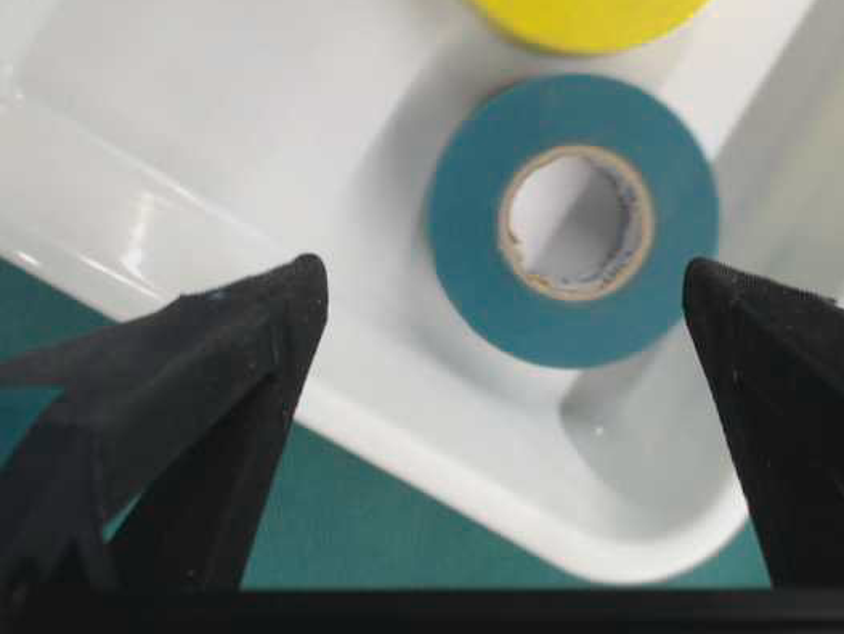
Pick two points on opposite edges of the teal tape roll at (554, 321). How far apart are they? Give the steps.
Actual size ≈ 7.0 cm
Edges: (501, 349), (637, 89)
Apparent size = sqrt((637 - 501)^2 + (349 - 89)^2) = 293 px
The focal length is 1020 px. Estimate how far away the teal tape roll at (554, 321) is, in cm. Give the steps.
Depth = focal length * actual size / apparent size = 1020 * 7.0 / 293 = 24.4 cm
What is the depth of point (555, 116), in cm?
24.2
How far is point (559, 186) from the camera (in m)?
0.260
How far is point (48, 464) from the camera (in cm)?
8.9
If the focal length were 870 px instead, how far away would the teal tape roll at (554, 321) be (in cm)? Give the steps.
Depth = focal length * actual size / apparent size = 870 * 7.0 / 293 = 20.8 cm
